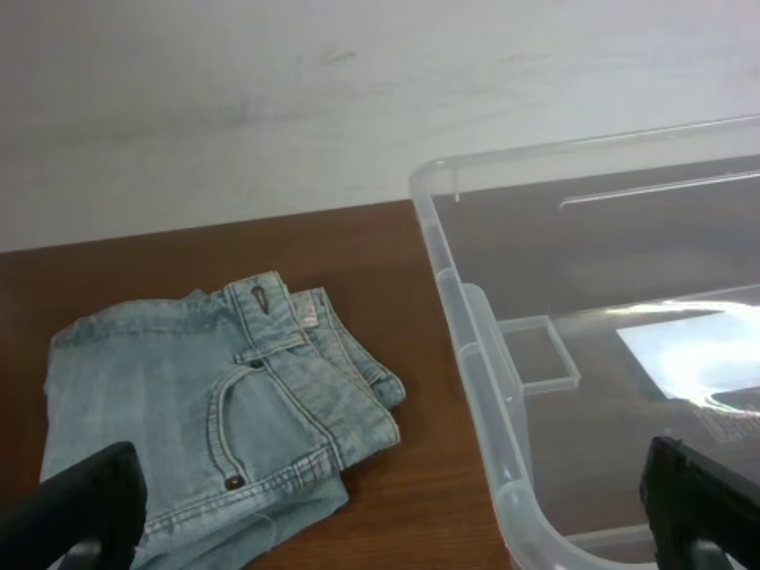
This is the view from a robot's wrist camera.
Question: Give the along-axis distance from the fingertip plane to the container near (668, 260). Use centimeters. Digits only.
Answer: 28.0

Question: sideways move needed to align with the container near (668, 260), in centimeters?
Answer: 20.2 to the right

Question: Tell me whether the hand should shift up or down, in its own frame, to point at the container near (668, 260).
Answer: down

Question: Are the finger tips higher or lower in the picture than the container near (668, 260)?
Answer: lower

